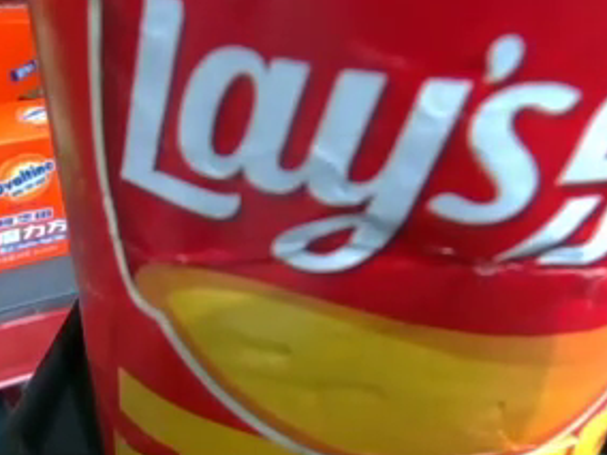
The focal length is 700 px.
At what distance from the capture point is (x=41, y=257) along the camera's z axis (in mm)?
446

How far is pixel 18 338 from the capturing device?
16.21 inches

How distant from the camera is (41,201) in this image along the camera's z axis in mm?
420

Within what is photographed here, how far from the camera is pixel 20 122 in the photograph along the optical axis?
393mm
